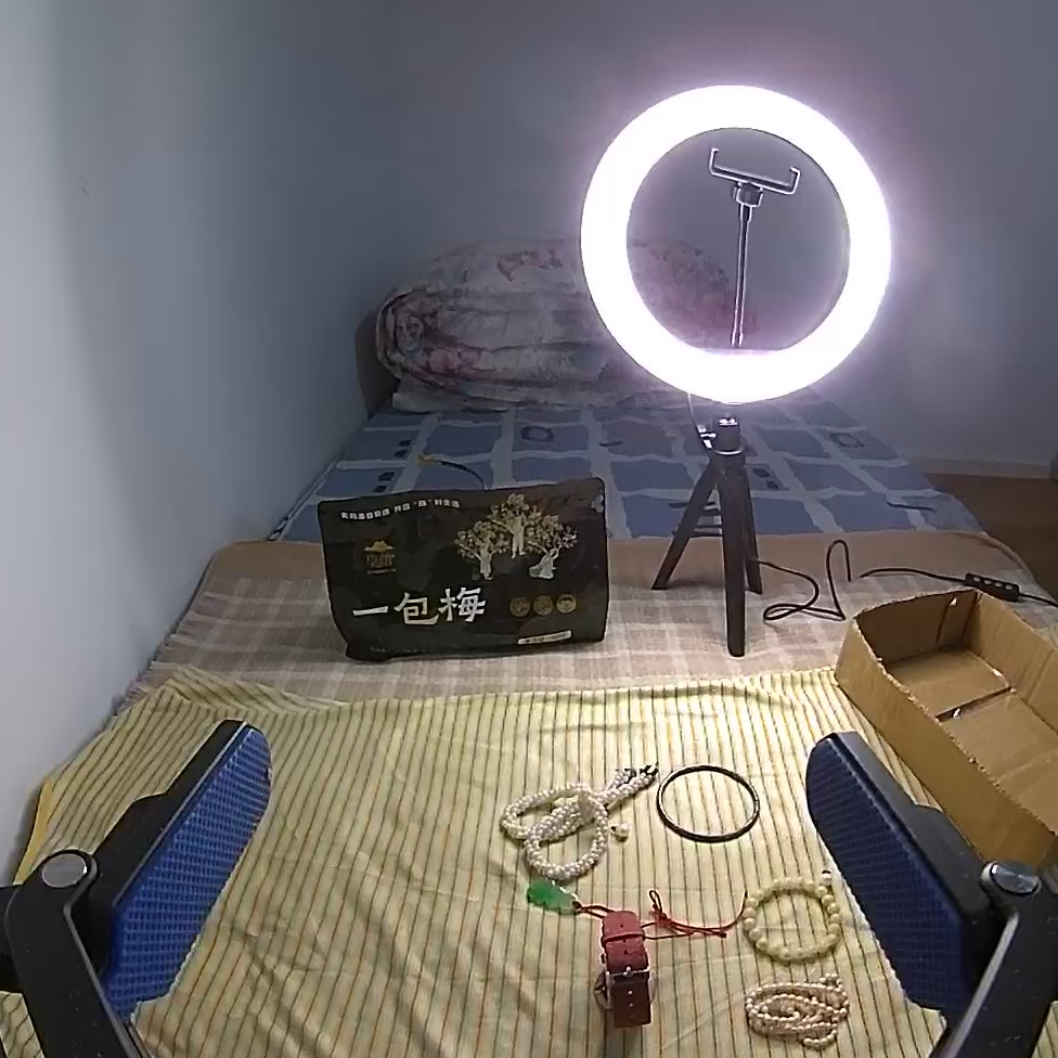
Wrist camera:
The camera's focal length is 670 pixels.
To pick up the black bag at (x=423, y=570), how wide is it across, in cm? Approximately 14.1 cm
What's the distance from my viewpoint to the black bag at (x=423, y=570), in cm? Approximately 55.1 cm
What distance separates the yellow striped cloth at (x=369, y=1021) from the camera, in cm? Approximately 27.8 cm
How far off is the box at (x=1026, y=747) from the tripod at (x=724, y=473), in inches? Approximately 14.0 in
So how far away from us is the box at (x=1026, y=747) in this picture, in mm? Approximately 409 mm
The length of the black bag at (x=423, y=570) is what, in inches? Approximately 9.3 in
